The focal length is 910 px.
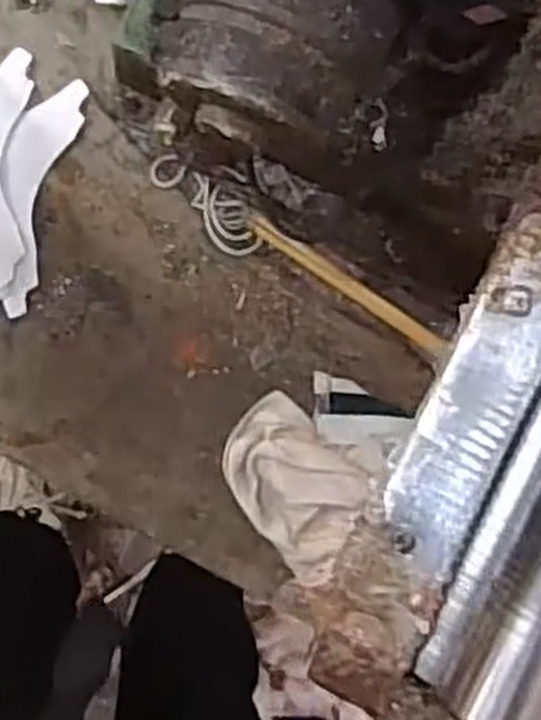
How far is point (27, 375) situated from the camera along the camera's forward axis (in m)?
0.502

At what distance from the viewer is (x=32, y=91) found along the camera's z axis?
49.4 centimetres

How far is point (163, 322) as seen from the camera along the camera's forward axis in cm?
51.3

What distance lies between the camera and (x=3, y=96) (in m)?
0.491

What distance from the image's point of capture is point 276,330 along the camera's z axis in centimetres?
52.4

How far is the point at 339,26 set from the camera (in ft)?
1.176

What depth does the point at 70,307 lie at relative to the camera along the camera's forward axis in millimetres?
505

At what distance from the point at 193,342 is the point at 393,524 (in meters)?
0.224

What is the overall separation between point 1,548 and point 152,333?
646 mm

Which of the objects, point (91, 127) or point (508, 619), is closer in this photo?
point (508, 619)

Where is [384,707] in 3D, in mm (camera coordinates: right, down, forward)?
(35, 112, 316)

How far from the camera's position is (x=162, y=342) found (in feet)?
1.693

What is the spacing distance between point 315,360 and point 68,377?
142 mm

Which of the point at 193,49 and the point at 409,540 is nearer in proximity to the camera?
the point at 409,540

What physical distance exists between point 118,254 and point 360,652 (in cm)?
27.4

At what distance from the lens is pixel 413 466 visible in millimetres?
325

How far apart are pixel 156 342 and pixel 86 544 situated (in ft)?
2.512

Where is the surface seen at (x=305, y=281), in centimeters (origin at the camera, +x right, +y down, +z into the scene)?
(1.9, -4.6, 52.2)

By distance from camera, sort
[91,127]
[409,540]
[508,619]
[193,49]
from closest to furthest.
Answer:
[508,619], [409,540], [193,49], [91,127]

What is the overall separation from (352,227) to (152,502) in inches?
7.53

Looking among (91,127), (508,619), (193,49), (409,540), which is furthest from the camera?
(91,127)

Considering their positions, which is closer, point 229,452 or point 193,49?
point 193,49

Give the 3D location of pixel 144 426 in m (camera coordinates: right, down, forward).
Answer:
(-0.073, 0.038, 0.522)
